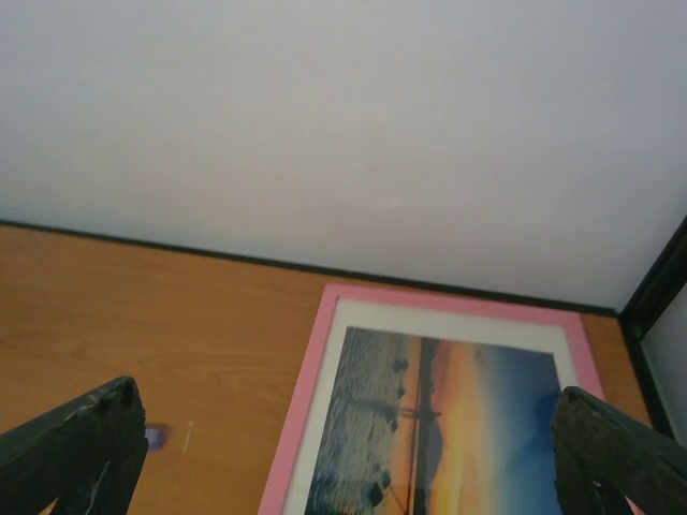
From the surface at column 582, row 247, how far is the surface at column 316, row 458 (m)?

Approx. 0.411 m.

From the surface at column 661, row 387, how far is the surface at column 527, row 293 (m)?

Approx. 0.189 m.

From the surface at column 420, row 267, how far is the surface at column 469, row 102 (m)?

Approx. 0.251 m.

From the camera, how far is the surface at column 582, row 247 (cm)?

Approx. 53.2 cm.

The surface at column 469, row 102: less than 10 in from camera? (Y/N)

N.

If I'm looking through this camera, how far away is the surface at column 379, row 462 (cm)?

Approx. 42.3 cm.

